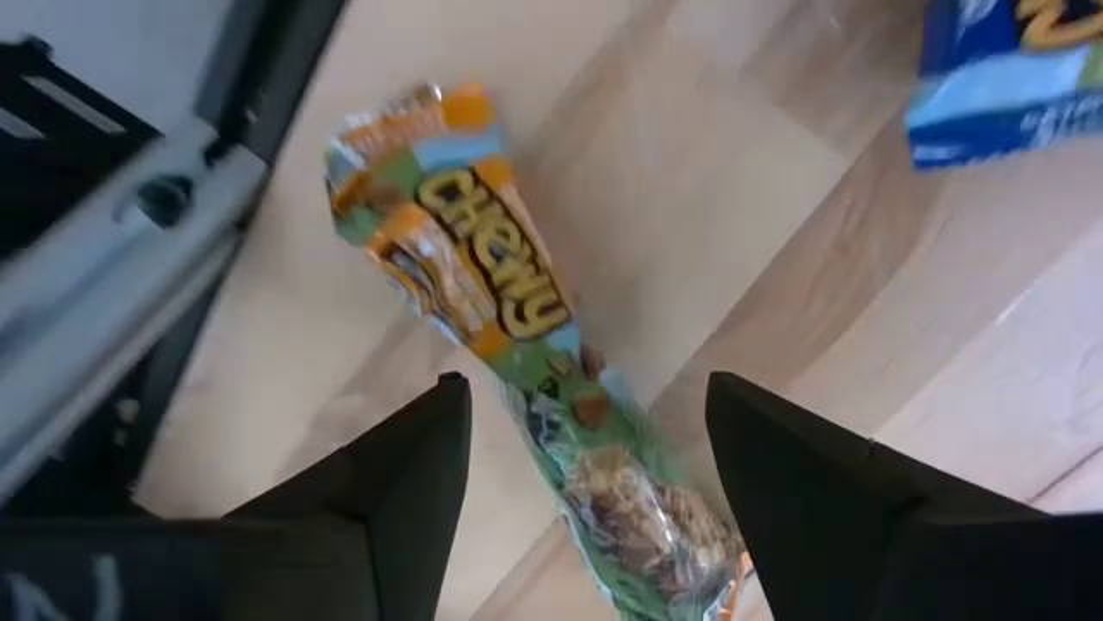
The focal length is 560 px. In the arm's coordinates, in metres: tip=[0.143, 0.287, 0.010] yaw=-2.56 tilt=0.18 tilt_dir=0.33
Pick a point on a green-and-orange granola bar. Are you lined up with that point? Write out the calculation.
Green-and-orange granola bar: at (500, 345)
Going straight down, the gripper lands at: (604, 392)
Offset right in the picture ≈ -0.020 m
Offset up in the picture ≈ 0.010 m
Picture right, in the arm's axes = (cos(yaw), sin(yaw)) = (cos(-2.56), sin(-2.56)) = (-0.836, -0.549)
Picture up, in the arm's axes = (-sin(yaw), cos(yaw)) = (0.549, -0.836)
Move = offset right × picture right + offset up × picture up = -0.020 × (-0.836, -0.549) + 0.010 × (0.549, -0.836) = (0.022, 0.003) m
Goal = tip + move = (0.143, 0.287) + (0.022, 0.003) = (0.165, 0.290) m
Length of the move = √(0.022² + 0.003²) = 0.022 m
Lined up (within 0.02 m)? 0.022 ≥ 0.02, so no
